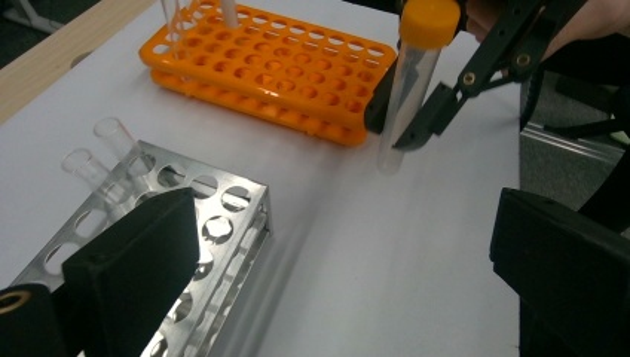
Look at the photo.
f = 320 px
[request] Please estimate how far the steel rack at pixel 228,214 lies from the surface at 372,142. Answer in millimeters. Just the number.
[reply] 188
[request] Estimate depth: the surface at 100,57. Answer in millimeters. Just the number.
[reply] 378
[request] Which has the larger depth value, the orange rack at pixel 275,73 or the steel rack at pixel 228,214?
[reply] orange rack
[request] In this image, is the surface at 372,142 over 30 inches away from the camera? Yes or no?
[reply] no
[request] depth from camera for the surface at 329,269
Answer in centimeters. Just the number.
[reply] 26.2
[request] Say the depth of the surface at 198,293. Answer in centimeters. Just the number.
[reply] 17.5
